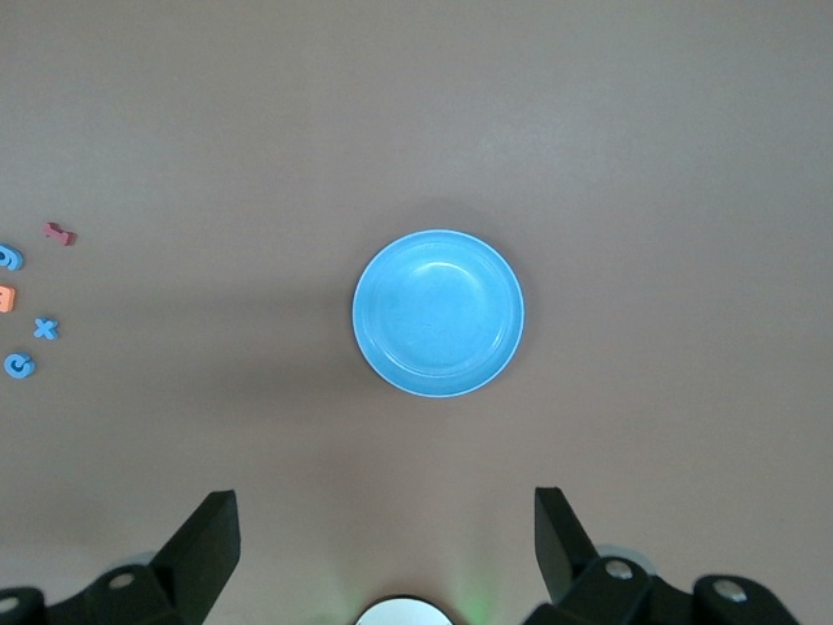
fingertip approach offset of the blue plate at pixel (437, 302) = 44 centimeters
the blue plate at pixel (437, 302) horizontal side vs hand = Right
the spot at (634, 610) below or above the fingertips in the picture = Below
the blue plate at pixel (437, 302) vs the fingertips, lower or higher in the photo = Higher
